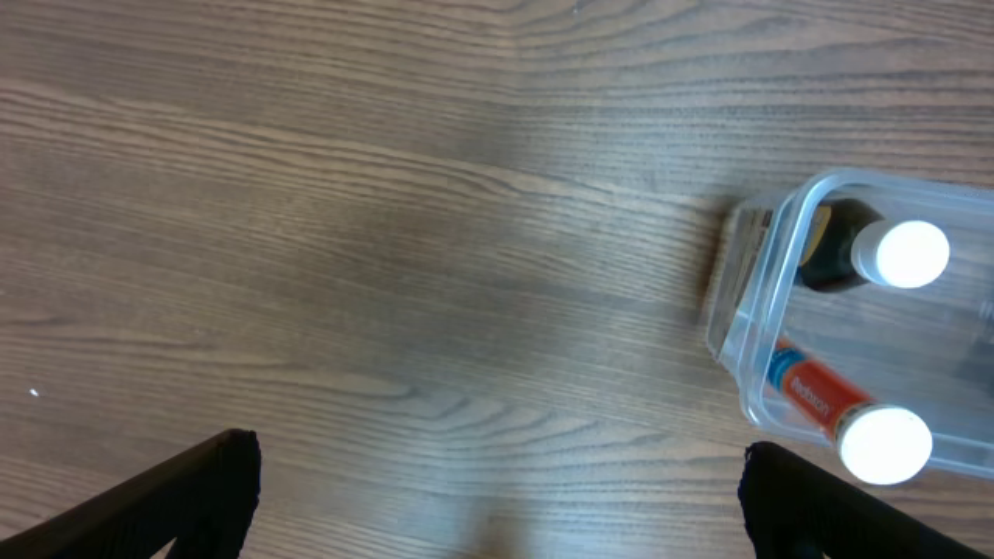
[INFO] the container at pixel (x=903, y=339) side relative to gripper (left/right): right
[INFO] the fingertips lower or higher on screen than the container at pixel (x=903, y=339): lower
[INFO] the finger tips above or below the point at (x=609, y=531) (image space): above
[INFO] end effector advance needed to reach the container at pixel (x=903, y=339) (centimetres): 21.5
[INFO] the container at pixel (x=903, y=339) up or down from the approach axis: down
